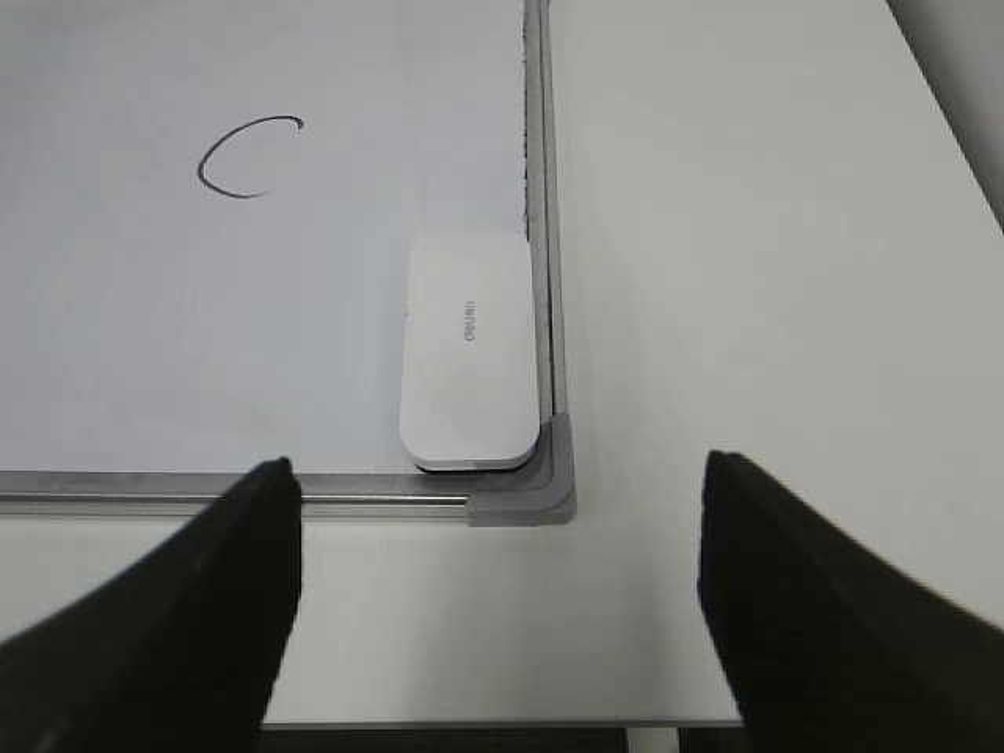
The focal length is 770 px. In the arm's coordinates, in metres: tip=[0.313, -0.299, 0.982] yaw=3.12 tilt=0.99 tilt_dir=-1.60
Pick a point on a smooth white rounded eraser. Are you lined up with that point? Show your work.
Smooth white rounded eraser: pixel (468, 352)
Going straight down, the gripper lands at: (482, 698)
Error right in the picture: about -0.006 m
Error up in the picture: about 0.139 m
Picture right, in the arm's axes = (cos(yaw), sin(yaw)) = (cos(3.12), sin(3.12)) = (-1.000, 0.022)
Picture up, in the arm's axes = (-sin(yaw), cos(yaw)) = (-0.022, -1.000)
Move = error right * picture right + error up * picture up = -0.006 * (-1.000, 0.022) + 0.139 * (-0.022, -1.000) = (0.003, -0.139) m
Goal = tip + move = (0.313, -0.299) + (0.003, -0.139) = (0.316, -0.438) m
Distance to move = sqrt(0.003^2 + (-0.139)^2) = 0.139 m
Lined up (within 0.02 m)? 0.139 >= 0.02, so no
